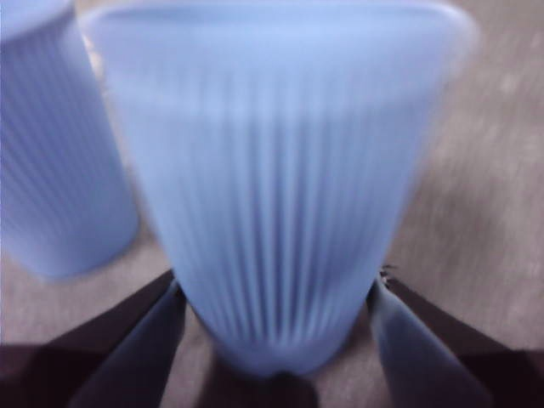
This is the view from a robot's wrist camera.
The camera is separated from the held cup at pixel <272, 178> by 7 centimeters.
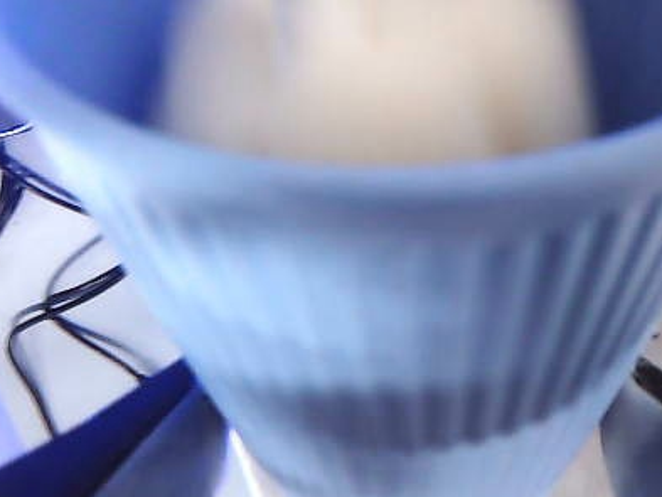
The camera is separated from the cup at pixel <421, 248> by 6 centimeters.
